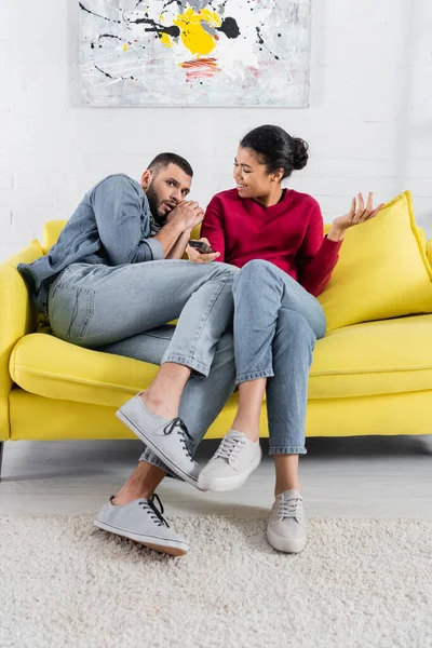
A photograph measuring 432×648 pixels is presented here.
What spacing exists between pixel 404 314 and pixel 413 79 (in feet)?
4.30

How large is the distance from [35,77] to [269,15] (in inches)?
42.3

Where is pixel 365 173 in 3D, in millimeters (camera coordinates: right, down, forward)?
(688, -693, 3041)

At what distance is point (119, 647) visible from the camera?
3.75 feet

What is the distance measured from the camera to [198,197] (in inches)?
120

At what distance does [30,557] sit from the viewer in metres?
1.45

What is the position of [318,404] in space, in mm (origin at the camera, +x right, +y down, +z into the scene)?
(294, 232, 1905)

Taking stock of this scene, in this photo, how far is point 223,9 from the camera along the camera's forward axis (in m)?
2.88

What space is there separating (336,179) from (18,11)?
160 cm

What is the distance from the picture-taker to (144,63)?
291 cm

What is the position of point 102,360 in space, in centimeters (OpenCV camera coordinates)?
(-31, 10, 179)

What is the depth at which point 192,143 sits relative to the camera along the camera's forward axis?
3.00 metres

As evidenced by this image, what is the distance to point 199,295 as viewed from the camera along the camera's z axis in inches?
67.5

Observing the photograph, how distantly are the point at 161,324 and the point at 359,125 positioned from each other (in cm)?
164

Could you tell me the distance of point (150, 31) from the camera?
2.89 meters

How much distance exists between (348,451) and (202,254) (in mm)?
868

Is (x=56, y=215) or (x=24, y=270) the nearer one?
(x=24, y=270)

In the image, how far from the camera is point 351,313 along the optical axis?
2188mm

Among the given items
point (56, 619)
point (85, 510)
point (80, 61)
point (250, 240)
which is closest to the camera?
point (56, 619)

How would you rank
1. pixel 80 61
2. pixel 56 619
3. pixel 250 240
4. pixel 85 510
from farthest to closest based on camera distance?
pixel 80 61 → pixel 250 240 → pixel 85 510 → pixel 56 619

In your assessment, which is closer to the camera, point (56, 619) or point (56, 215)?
point (56, 619)

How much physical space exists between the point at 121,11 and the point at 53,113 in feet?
1.75

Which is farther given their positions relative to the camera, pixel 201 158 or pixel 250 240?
pixel 201 158
